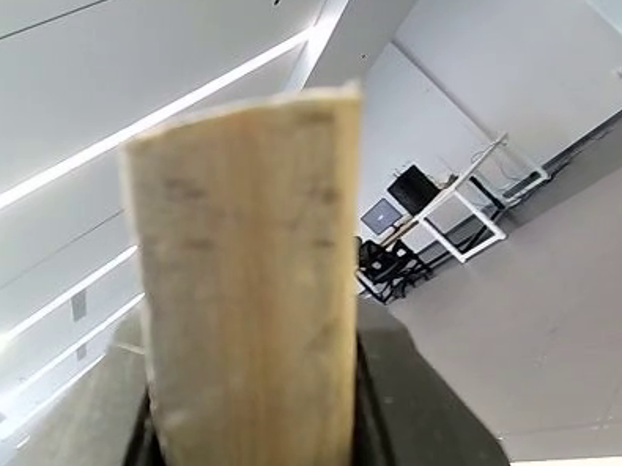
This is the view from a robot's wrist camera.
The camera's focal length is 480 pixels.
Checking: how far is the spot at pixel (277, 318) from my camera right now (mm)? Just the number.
58
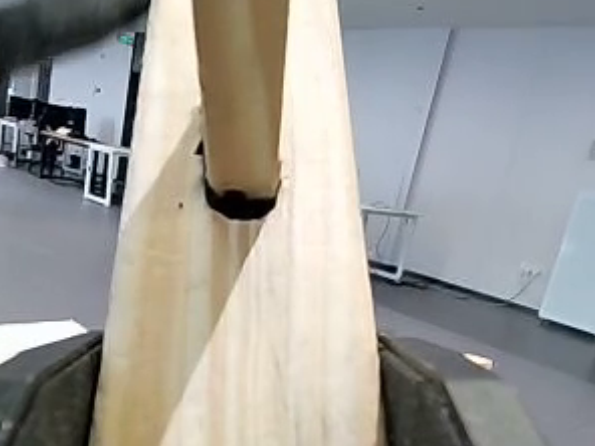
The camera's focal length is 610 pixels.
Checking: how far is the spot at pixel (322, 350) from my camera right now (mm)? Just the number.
86
